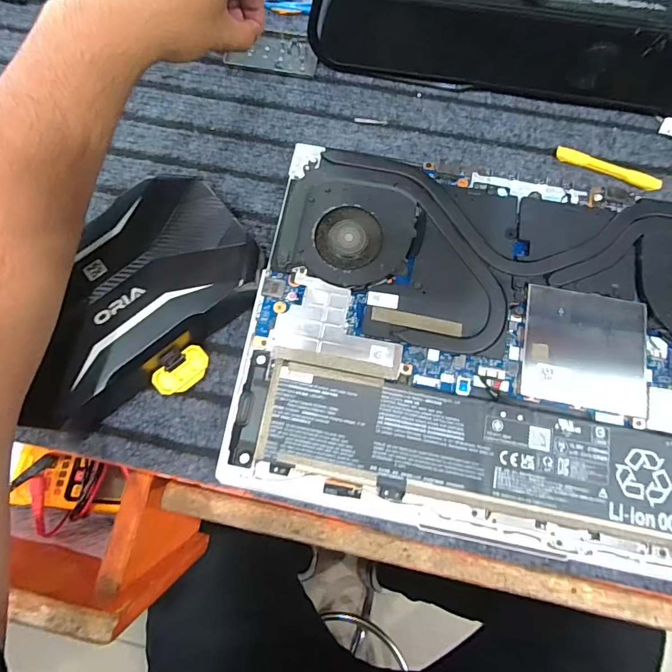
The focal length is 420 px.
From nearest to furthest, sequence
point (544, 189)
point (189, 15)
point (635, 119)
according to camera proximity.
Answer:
point (189, 15)
point (544, 189)
point (635, 119)

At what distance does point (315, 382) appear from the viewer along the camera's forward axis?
0.28 m

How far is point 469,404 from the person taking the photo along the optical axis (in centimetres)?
27.8

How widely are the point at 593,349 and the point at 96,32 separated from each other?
1.138 feet

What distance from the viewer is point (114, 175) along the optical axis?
0.33m

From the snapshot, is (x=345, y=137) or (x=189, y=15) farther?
(x=345, y=137)

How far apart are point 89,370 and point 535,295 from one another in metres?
0.29

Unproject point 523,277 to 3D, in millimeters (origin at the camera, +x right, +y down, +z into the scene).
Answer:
(129, -41, 292)

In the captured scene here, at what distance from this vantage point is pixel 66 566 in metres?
0.32

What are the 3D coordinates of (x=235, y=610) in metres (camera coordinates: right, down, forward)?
(-0.109, 0.295, 0.477)

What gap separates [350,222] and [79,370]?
0.659 feet

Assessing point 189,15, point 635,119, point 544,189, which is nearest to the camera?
point 189,15

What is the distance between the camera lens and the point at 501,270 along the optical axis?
29.4 centimetres

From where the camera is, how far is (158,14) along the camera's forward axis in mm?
226

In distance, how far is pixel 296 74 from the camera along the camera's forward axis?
0.35 m

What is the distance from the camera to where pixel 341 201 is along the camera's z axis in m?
0.30

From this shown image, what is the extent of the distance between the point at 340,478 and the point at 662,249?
0.27 metres

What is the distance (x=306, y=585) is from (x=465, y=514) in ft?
2.73

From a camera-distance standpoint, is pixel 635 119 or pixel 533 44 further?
pixel 635 119

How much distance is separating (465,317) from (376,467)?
11.4 cm

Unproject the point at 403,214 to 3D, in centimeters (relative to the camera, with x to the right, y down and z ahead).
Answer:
(4.9, -8.9, 30.2)

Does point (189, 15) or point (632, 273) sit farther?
point (632, 273)

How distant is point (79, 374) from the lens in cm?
25.5
